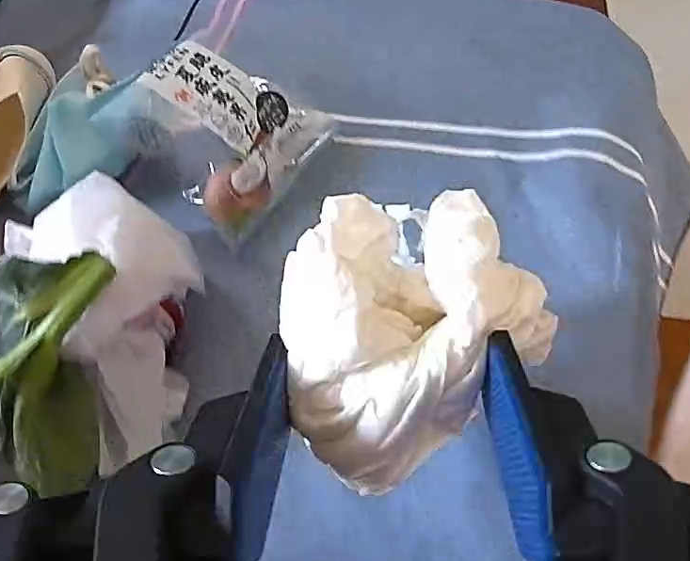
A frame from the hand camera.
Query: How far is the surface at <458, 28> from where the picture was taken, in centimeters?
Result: 28.4 centimeters
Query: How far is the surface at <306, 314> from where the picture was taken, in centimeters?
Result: 11.9 centimeters
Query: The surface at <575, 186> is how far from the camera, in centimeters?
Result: 22.2 centimeters
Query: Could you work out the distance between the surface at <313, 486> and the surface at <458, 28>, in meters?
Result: 0.236 meters
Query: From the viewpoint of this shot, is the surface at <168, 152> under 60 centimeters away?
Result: yes
